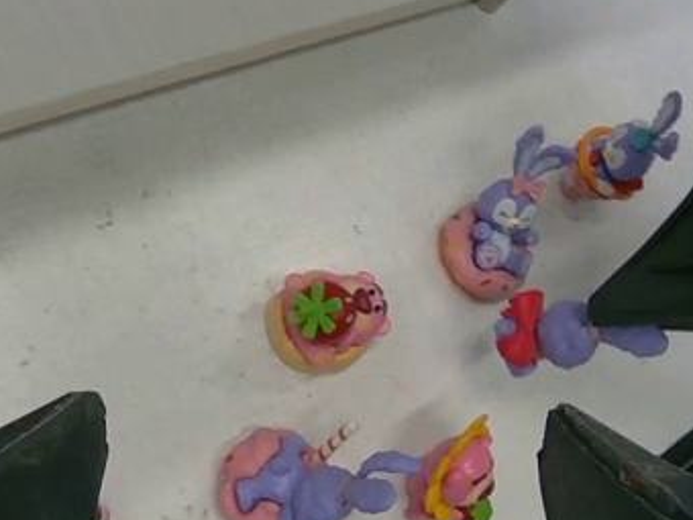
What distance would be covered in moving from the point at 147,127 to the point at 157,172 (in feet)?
0.08

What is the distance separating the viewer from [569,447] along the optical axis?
0.417ft

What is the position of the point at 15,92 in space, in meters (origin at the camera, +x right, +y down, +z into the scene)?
(-0.135, -0.068, 0.332)

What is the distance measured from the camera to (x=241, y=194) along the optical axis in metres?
0.44

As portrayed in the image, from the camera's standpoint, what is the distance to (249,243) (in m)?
0.43

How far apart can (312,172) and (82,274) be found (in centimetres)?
14.7

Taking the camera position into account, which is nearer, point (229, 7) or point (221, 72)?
point (229, 7)

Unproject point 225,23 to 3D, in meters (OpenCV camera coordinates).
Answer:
(-0.058, -0.113, 0.394)

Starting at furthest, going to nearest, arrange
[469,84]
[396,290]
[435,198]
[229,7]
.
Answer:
[469,84] > [435,198] > [396,290] > [229,7]

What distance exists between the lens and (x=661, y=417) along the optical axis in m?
0.54

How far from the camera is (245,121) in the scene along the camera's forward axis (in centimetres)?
45.8

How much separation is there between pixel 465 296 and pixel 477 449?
12.0 cm

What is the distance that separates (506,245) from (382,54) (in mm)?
149

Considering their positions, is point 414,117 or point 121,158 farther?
point 414,117

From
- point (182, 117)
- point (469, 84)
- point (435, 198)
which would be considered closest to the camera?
point (182, 117)

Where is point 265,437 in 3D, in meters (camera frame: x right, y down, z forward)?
(-0.039, 0.085, 0.379)

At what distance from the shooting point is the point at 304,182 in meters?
0.46

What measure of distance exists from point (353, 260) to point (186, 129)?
0.12m

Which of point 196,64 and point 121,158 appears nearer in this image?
point 196,64

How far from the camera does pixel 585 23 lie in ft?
2.10

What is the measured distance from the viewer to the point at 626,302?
37.4cm

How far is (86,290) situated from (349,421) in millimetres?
150

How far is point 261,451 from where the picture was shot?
372 millimetres
